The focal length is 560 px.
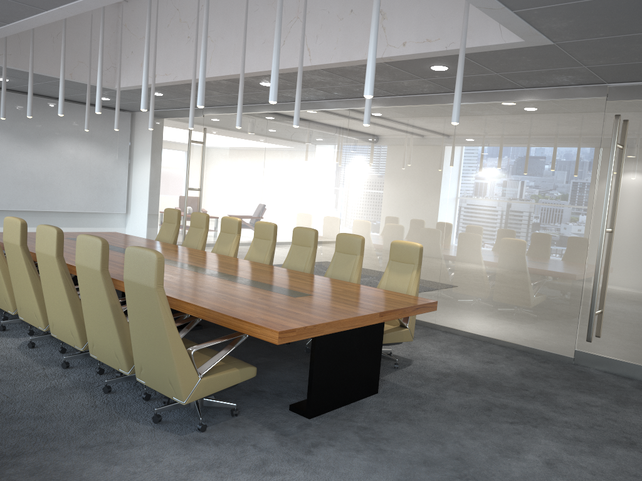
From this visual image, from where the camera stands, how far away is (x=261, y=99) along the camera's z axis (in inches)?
400

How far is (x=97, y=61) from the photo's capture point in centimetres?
989

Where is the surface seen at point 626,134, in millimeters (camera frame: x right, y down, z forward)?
(3664, -1269, 6679)

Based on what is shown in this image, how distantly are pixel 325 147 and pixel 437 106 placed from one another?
2.22 meters

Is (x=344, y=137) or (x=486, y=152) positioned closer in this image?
(x=486, y=152)

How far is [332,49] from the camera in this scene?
268 inches

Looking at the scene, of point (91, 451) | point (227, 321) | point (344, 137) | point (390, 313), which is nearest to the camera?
point (91, 451)

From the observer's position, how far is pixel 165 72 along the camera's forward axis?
914cm

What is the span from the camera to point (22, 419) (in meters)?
4.24

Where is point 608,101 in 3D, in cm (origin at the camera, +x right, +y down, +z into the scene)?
(352, -170, 680)

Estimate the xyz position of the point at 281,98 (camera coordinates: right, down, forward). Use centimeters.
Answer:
(-70, -253, 990)

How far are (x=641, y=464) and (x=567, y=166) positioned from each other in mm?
3897

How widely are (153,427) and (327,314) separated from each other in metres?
1.63

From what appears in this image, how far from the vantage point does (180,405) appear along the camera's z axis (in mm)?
4490

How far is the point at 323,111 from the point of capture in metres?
9.76

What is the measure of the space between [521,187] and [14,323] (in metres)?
6.72

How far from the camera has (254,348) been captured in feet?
21.7

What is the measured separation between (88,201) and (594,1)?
463 inches

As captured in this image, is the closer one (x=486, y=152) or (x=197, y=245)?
(x=486, y=152)

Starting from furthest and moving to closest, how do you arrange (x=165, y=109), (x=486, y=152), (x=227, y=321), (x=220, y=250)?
(x=165, y=109) > (x=220, y=250) > (x=486, y=152) > (x=227, y=321)

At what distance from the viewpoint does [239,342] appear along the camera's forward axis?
442 centimetres

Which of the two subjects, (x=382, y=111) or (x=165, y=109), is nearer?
(x=382, y=111)

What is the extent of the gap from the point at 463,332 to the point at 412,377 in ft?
7.55
